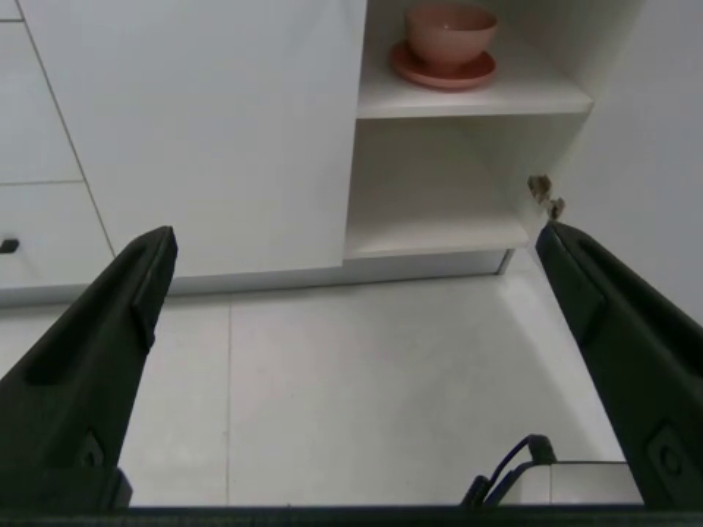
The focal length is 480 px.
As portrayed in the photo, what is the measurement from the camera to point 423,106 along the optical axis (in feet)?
2.293

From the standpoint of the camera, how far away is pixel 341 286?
3.124ft

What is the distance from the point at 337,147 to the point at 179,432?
50.2 centimetres

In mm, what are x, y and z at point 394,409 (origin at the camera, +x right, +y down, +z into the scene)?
(70, 244, 790)

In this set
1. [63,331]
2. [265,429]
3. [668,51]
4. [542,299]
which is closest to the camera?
[63,331]

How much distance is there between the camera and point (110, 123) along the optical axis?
0.599 m

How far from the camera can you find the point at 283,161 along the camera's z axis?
2.261ft

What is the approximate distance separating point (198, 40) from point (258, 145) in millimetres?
156

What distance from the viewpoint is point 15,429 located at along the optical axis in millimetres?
65

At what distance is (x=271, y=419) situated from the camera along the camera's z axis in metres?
0.756

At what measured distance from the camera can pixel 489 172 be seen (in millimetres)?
1040

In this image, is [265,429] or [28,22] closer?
[28,22]

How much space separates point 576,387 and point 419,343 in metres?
0.283

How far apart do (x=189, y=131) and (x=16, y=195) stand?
27.0 centimetres

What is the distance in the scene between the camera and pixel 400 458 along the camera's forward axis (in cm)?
73.3

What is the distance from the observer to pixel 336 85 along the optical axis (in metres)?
0.626

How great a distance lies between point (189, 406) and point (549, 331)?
675mm

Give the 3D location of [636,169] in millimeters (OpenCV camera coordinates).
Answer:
(397, -131, 683)

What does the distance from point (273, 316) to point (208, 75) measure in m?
0.456

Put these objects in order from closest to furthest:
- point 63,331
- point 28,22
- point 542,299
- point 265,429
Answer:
point 63,331, point 28,22, point 265,429, point 542,299

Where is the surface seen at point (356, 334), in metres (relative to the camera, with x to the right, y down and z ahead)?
(0.008, 0.134, 0.883)

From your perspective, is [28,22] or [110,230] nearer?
[28,22]

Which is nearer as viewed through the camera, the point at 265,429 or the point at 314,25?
the point at 314,25
